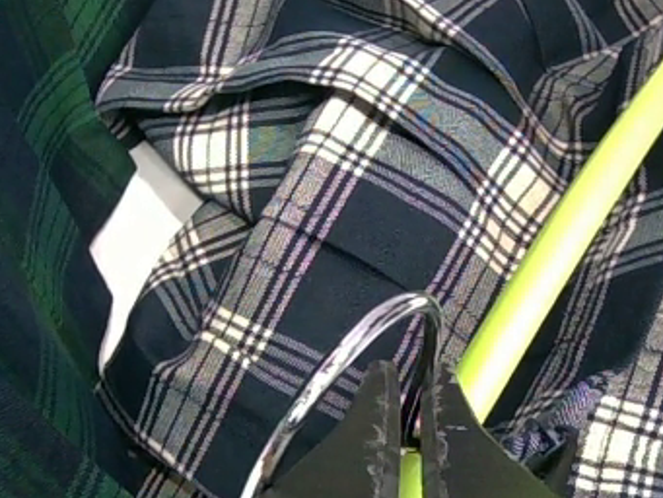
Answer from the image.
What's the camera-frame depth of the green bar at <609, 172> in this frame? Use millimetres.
156 mm.
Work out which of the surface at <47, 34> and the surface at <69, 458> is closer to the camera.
The surface at <69, 458>.
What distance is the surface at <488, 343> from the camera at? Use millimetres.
141 mm.
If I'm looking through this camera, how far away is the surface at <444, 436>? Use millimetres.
102 mm.
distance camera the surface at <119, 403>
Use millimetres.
282 mm.
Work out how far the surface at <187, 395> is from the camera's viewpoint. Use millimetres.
270 mm.
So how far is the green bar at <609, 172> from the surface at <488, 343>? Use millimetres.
47 mm.
